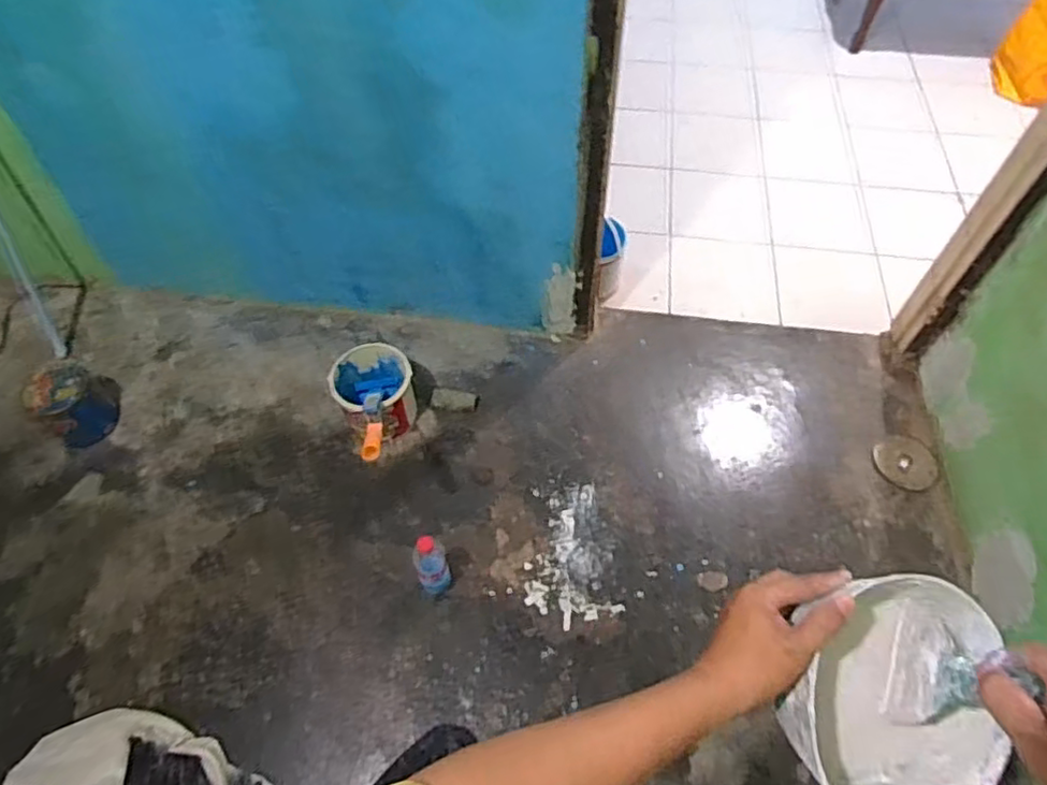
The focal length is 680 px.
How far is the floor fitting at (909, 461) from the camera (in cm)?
163.3
